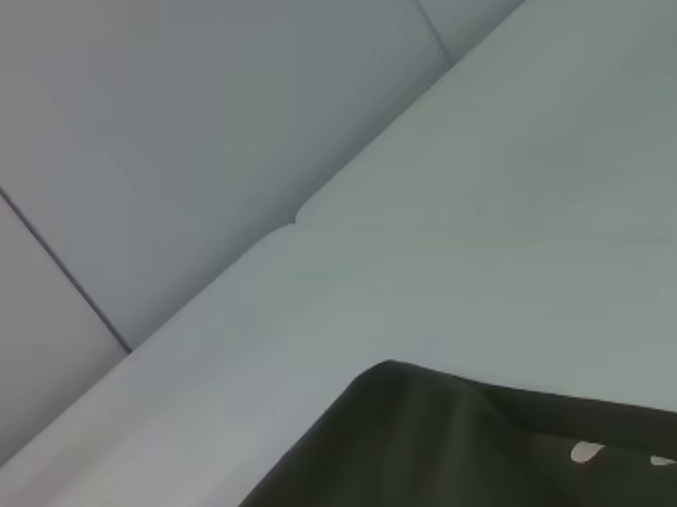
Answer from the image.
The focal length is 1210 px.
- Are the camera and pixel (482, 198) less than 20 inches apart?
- No
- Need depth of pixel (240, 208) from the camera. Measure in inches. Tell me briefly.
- Estimated at 39.7 inches.
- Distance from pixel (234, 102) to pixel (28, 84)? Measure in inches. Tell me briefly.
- About 6.5 inches apart.
